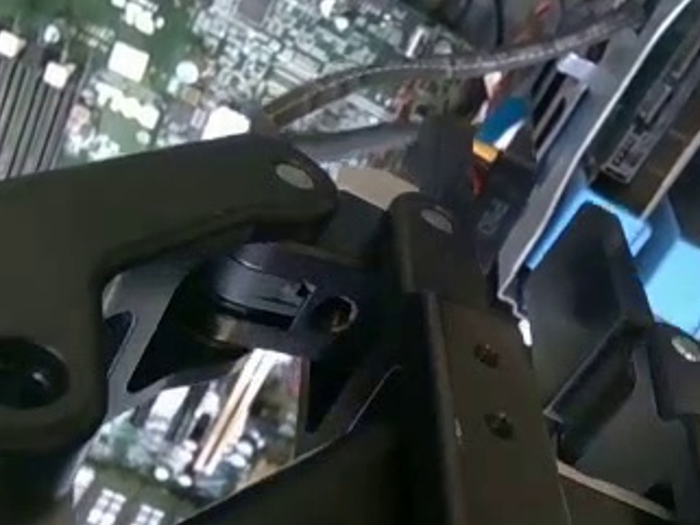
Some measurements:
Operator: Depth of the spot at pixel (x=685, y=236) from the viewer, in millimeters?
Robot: 215 mm.
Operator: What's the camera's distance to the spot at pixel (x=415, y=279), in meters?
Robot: 0.103 m.
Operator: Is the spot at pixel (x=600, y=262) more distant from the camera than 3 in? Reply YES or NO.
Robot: YES.
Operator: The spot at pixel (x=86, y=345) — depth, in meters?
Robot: 0.076 m.
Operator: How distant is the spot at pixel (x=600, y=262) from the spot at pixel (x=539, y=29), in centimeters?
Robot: 15.0 cm.
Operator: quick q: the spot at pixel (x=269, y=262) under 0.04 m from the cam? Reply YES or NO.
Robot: NO.
